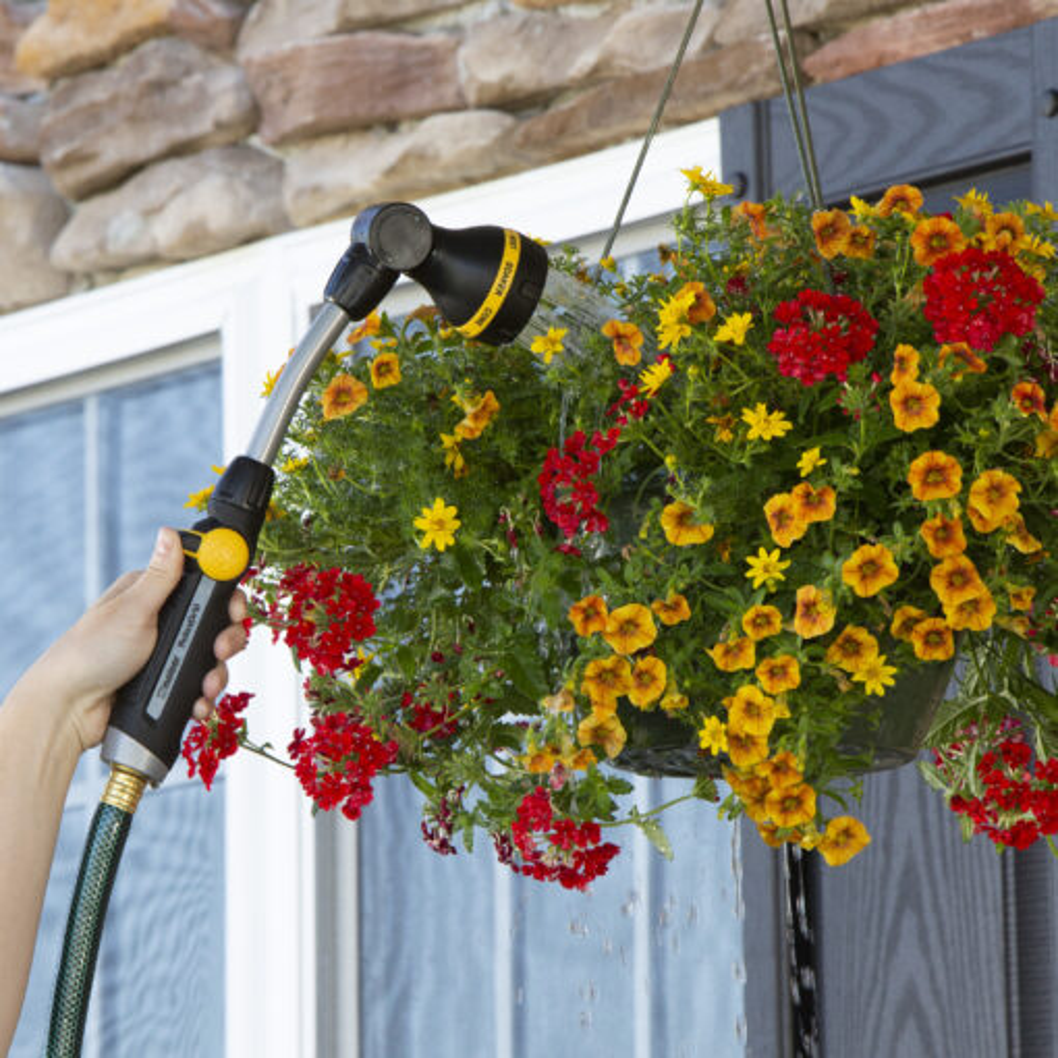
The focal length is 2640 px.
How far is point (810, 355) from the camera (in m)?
1.30
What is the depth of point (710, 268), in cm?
141.3
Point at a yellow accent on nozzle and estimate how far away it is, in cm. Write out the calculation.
Location: (496, 287)
Edge pixels: (471, 337), (519, 235)
Span in the image = √((519 - 471)² + (337 - 235)²) = 113 px
Real span ≈ 5.5 cm
Distance from the camera = focal length × real span / span in the image = 2640 × 5.5 / 113 = 128.5 cm
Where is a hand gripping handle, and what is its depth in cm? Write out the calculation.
Location: (191, 623)
Edge pixels: (133, 768), (254, 461)
Span in the image = √((254 - 133)² + (768 - 461)²) = 330 px
Real span ≈ 15.9 cm
Distance from the camera = focal length × real span / span in the image = 2640 × 15.9 / 330 = 127.2 cm
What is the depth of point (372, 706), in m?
1.42
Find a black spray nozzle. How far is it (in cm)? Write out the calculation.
Location: (453, 268)
Edge pixels: (353, 235), (538, 297)
Span in the image = √((538 - 353)² + (297 - 235)²) = 195 px
Real span ≈ 9.6 cm
Distance from the camera = focal length × real span / span in the image = 2640 × 9.6 / 195 = 130.0 cm
